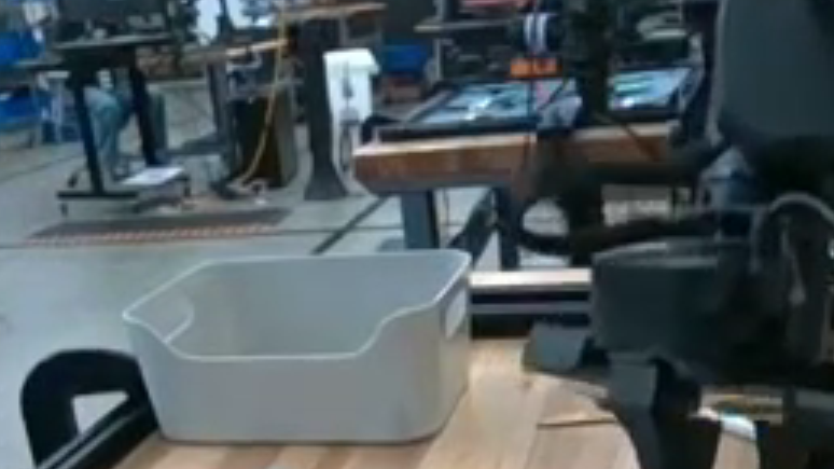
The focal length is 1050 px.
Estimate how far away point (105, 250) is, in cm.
518.0
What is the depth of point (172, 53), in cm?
503.0
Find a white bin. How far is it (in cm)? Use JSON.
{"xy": [240, 376], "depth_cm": 61.4}
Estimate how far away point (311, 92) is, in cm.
500.5
